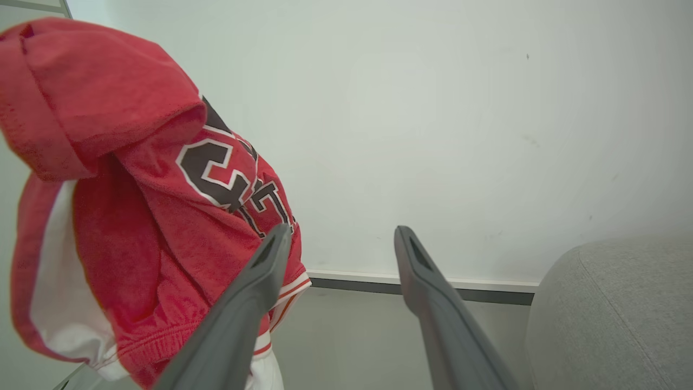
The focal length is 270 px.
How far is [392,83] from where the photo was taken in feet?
1.830

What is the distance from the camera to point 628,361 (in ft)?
0.765

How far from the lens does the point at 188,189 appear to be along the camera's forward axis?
0.470 feet

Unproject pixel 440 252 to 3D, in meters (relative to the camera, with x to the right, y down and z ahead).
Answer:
(0.252, 0.096, 0.698)

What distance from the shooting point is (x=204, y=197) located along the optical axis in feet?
0.484

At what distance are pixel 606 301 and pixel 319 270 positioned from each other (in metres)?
0.688

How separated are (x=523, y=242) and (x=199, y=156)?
27.48 inches

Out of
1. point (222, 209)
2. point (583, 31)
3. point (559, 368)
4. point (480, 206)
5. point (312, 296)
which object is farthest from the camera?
point (312, 296)

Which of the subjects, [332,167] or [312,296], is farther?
[312,296]

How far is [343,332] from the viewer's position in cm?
71.3

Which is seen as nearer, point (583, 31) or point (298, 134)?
point (583, 31)

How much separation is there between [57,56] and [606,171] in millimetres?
761

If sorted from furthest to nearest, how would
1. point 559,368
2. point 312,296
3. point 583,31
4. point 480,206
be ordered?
point 312,296, point 480,206, point 583,31, point 559,368

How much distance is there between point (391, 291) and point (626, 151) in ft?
2.039

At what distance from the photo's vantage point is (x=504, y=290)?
67.2 cm

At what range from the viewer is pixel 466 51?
49.3cm

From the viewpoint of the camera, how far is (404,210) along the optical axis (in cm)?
67.7

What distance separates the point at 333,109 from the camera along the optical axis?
2.032 ft

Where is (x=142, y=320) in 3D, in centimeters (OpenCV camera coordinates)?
(-12.8, 6.6, 16.3)

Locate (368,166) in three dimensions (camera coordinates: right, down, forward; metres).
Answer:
(0.058, -0.123, 0.655)

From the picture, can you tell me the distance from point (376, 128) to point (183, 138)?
1.696 ft

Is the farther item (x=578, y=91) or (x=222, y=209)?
(x=578, y=91)

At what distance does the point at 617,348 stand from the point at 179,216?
0.406 metres
